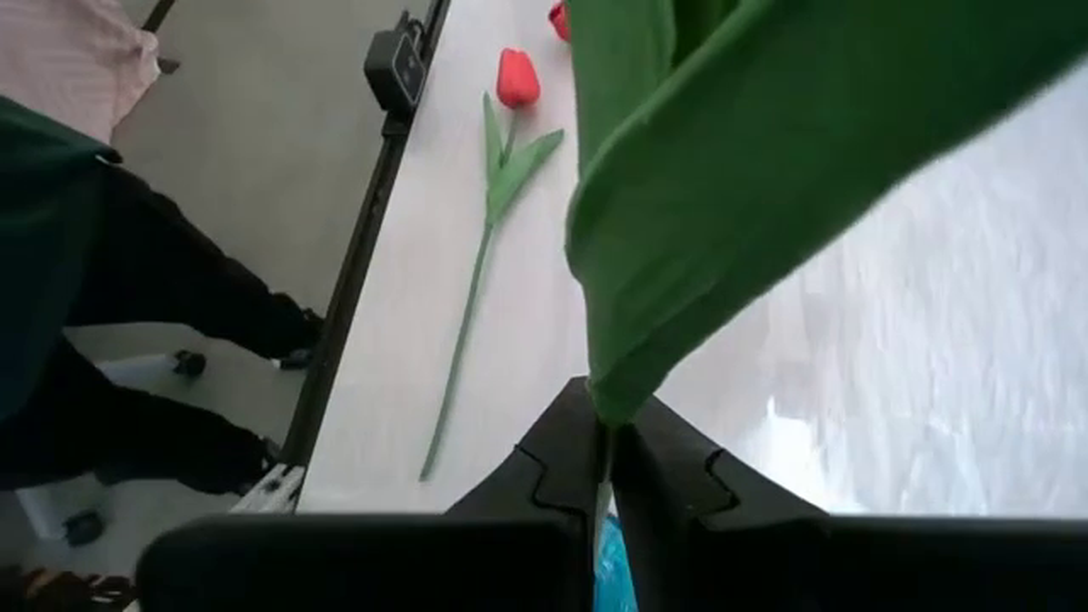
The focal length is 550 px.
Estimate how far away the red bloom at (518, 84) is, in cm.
42.5
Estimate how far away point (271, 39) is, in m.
1.801
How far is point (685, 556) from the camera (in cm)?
6.0
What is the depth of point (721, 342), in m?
0.348
